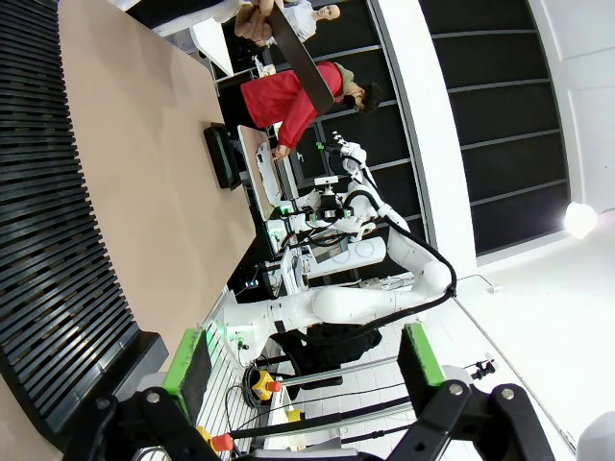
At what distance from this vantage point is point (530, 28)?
13.379 ft

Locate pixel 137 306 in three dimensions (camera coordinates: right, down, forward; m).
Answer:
(-0.215, 0.090, 0.401)

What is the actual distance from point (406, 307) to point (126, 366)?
0.864 meters

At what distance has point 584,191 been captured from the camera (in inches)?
175.64

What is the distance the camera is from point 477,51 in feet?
14.122

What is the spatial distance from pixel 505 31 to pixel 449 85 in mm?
1462

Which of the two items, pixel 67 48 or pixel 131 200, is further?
pixel 131 200

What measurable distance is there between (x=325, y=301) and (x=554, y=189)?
229.83 inches

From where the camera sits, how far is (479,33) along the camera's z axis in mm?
4195

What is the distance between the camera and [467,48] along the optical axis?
14.118 feet

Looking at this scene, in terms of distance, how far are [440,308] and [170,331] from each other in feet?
15.425

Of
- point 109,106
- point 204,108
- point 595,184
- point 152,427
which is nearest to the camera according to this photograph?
point 152,427

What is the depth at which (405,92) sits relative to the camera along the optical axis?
173.54 inches

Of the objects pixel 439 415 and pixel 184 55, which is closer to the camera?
pixel 439 415

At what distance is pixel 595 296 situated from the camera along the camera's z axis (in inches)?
132.74

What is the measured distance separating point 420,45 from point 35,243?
16.702 ft

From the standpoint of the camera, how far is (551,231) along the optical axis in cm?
515.4

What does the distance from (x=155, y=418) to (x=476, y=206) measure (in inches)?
224.86

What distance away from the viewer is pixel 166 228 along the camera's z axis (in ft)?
1.768

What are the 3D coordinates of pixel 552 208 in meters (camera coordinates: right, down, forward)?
(4.275, -0.468, 5.031)

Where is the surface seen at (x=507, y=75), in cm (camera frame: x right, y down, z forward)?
(311.5, -249.1, 438.5)

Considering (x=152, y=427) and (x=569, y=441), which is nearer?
(x=152, y=427)

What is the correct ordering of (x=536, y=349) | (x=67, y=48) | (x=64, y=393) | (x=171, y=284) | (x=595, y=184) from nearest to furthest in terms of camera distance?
(x=64, y=393)
(x=67, y=48)
(x=171, y=284)
(x=536, y=349)
(x=595, y=184)
